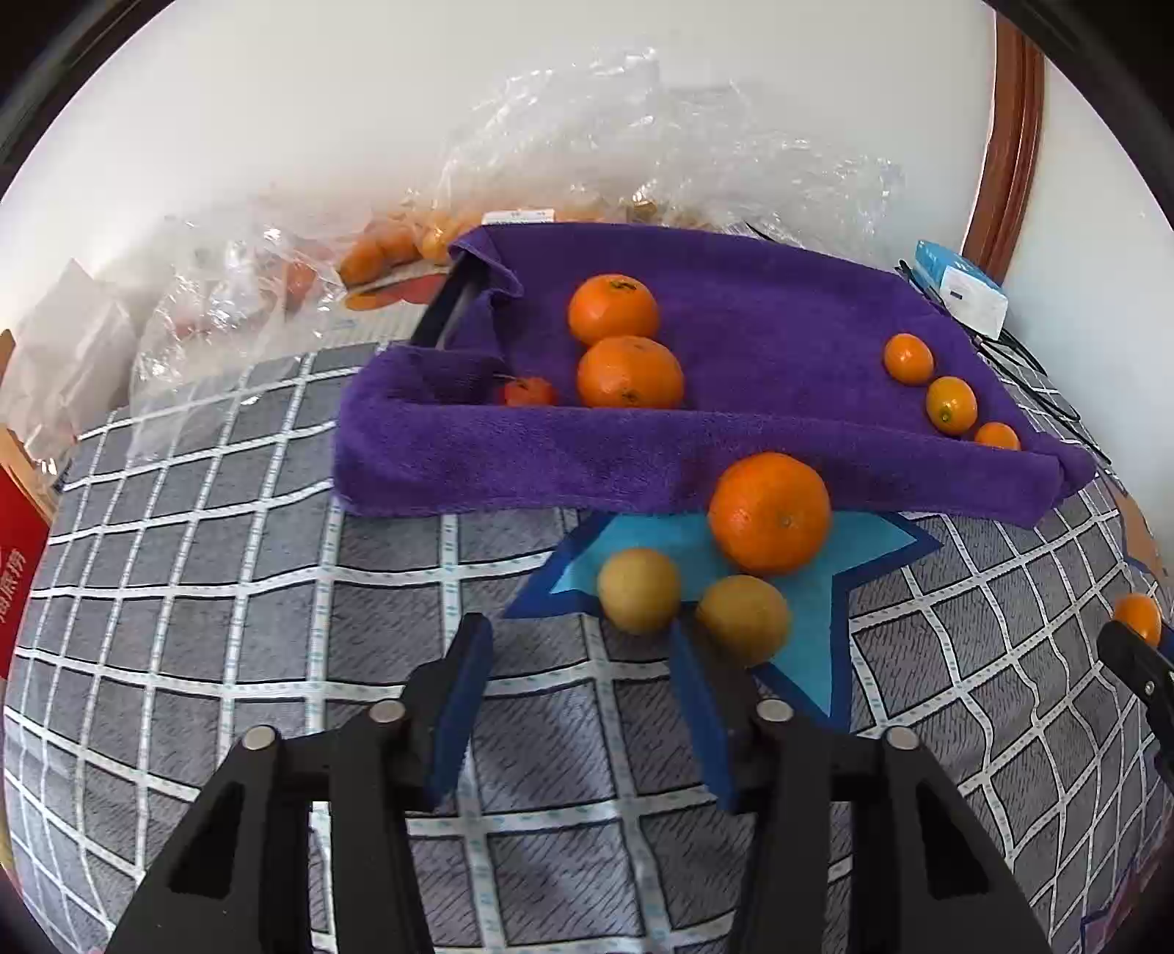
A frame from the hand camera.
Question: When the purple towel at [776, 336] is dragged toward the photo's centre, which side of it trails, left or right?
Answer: right

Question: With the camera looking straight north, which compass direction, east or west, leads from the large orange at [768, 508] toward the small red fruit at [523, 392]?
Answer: west

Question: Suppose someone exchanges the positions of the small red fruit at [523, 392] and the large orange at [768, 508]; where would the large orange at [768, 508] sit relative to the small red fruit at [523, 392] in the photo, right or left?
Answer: left

